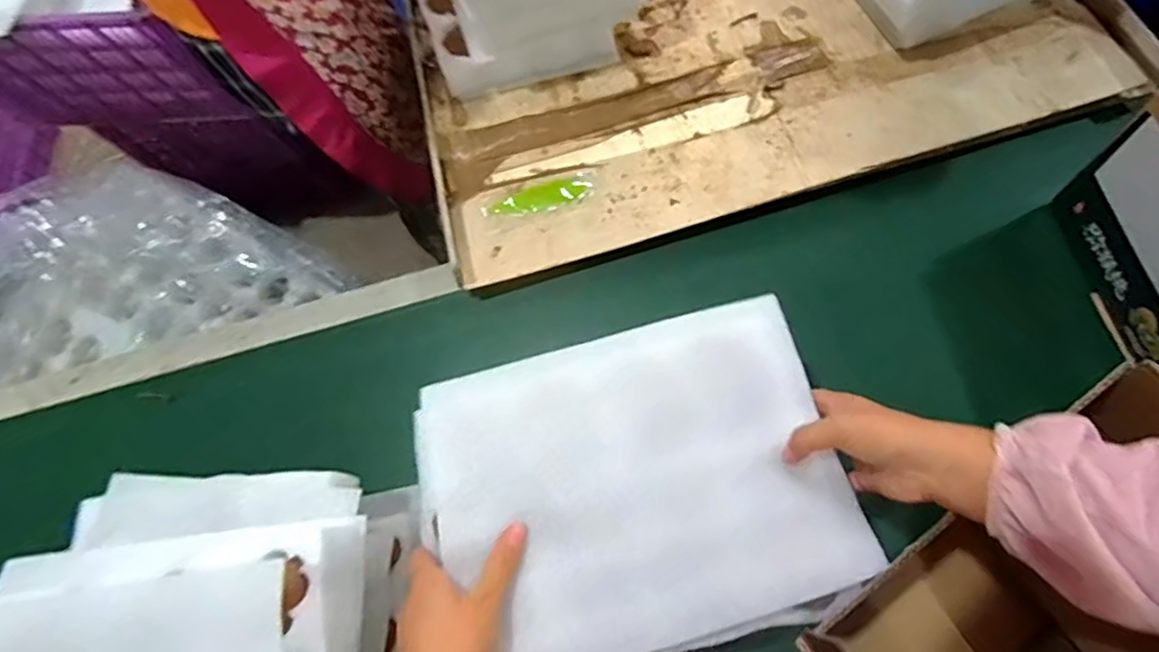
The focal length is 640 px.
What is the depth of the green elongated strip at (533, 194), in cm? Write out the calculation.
Edge pixels: (485, 207), (593, 185)
Actual span ≈ 13.1 cm
Span in the image = sqrt((593 - 485)^2 + (207 - 185)^2) = 110 px
Depth = focal length * actual span / span in the image = 640 * 13.1 / 110 = 76.2 cm
